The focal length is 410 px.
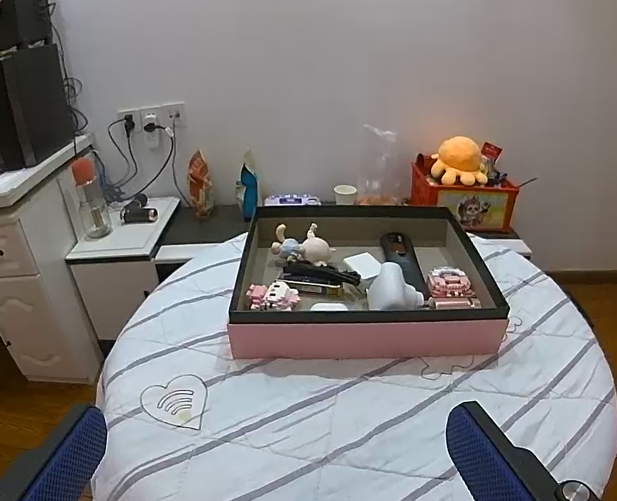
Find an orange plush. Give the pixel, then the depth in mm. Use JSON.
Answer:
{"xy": [463, 169], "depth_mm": 1219}

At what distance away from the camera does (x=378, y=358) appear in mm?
397

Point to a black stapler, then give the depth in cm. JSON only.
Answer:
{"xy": [316, 275], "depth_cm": 48.7}

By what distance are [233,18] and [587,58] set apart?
1311 mm

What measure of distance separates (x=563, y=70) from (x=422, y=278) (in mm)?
1320

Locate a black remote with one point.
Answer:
(400, 252)

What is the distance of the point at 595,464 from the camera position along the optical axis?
10.35 inches

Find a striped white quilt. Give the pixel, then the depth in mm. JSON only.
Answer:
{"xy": [316, 468], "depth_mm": 289}

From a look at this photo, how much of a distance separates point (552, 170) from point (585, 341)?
1285 mm

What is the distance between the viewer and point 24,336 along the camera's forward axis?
1087mm

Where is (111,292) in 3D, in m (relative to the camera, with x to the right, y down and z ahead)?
(-0.622, 0.126, 1.191)

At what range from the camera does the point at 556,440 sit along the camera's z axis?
29.2 cm

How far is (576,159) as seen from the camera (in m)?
1.396

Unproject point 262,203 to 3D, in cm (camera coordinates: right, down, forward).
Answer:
(-15.8, -16.4, 142.7)

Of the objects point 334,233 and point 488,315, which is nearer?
point 488,315

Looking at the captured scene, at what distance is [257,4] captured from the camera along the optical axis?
1.133 m

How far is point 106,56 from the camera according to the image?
1174 millimetres

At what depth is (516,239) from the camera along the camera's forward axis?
124.7 centimetres

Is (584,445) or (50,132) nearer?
(584,445)

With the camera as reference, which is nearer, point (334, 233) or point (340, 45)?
point (334, 233)

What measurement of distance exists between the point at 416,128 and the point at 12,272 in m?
1.359
